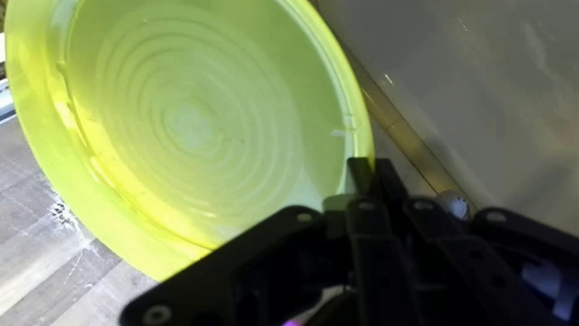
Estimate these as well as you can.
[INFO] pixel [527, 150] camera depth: 642 millimeters.
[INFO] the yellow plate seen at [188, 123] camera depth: 213 millimeters.
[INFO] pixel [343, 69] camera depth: 158 millimeters.
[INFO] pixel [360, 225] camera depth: 117 millimeters.
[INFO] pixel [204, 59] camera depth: 192 millimeters.
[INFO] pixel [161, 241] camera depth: 236 millimeters.
